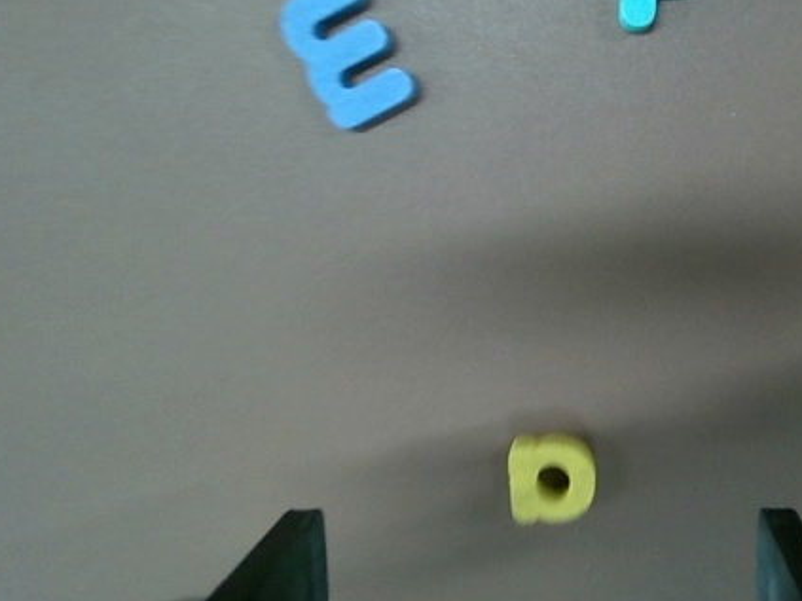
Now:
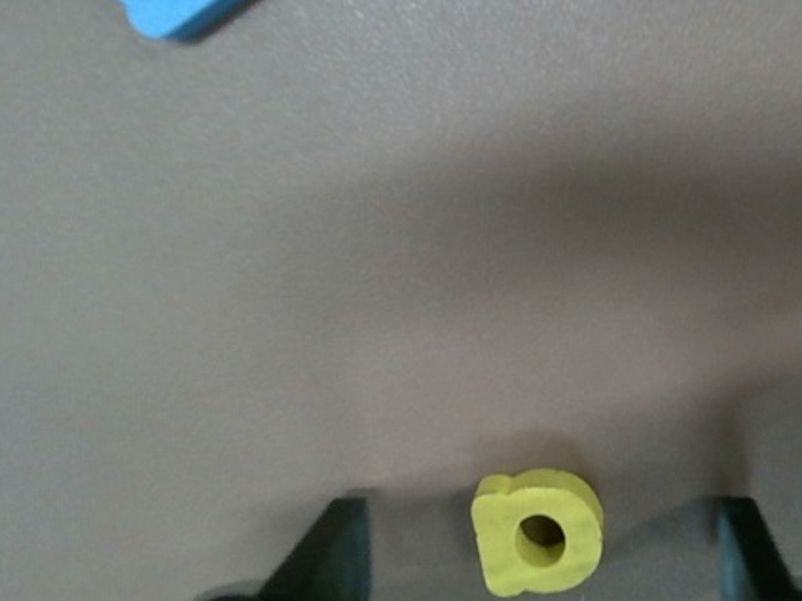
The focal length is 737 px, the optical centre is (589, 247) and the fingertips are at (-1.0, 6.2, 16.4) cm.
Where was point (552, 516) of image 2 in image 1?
[562, 467]
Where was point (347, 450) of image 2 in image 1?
[422, 413]
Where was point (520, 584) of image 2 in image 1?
[535, 515]
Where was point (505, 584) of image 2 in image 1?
[525, 514]
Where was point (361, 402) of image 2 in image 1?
[437, 379]
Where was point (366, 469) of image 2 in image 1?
[434, 426]
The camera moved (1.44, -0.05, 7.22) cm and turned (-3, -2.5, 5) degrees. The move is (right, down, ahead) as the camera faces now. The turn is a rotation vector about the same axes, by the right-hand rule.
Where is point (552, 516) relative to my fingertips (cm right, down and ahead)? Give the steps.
In image 1: (562, 467)
Lens distortion: small
Corrected for the turn = (562, 467) rotated by (3, 2.5, -5) degrees = (612, 426)
Shift in y = 426 - 516 = -90 px
Pixels from centre = 426 - 247 = 179 px
Depth = (focal length · move down - pixels from centre · move ahead) / shift = (737 · (-0.05) - 179 · 7.22) / (-90) = (-36.85 - 1292.38) / (-90) = -1329.23 / (-90) = 14.8 cm
Right of the camera = (x - centre x) · depth / focal length = (552 - 589) · 14.8 / 737 = -0.7 cm
Down from the camera = (y - centre y) · depth / focal length = (516 - 247) · 14.8 / 737 = 5.4 cm
From the fingertips = (right, down, depth) - fingertips = (-0.7, 5.4, 14.8) - (-1.0, 6.2, 16.4) = (0.3, -0.8, -1.6) cm
Would the fingertips close on that exact spot? yes
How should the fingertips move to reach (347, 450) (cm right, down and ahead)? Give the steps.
In image 1: (422, 413)
Lens distortion: small
Corrected for the turn = (422, 413) rotated by (3, 2.5, -5) degrees = (470, 384)
Shift in x = 470 - 347 = 123 px
Pixels from centre = 470 - 589 = -119 px
Depth = (focal length · move right - pixels from centre · move ahead) / shift = (737 · 1.44 - (-119) · 7.22) / 123 = (1061.28 - (-859.18)) / 123 = 1920.46 / 123 = 15.6 cm
Right of the camera = (x - centre x) · depth / focal length = (347 - 589) · 15.6 / 737 = -5.1 cm
Down from the camera = (y - centre y) · depth / focal length = (450 - 247) · 15.6 / 737 = 4.3 cm
From the fingertips = (right, down, depth) - fingertips = (-5.1, 4.3, 15.6) - (-1.0, 6.2, 16.4) = (-4.1, -1.9, -0.8) cm
Would the fingertips close on that exact spot? no
